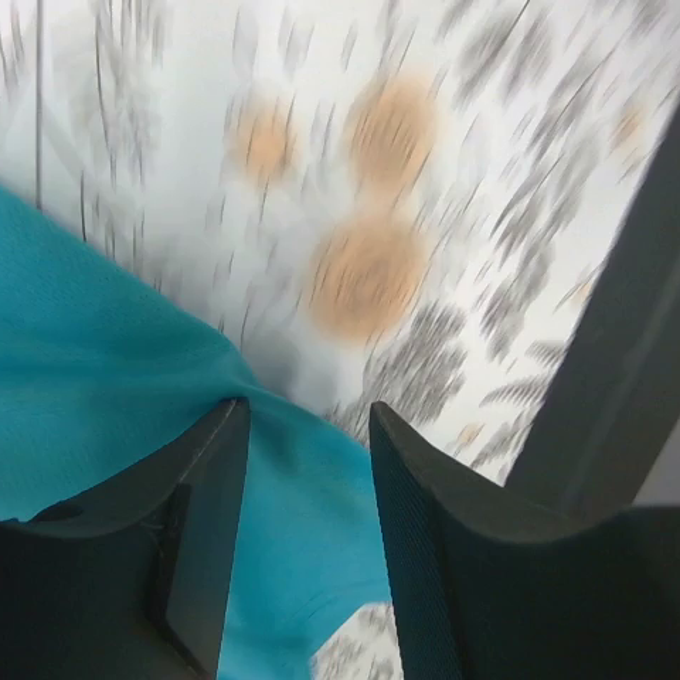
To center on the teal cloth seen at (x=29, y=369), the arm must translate left.
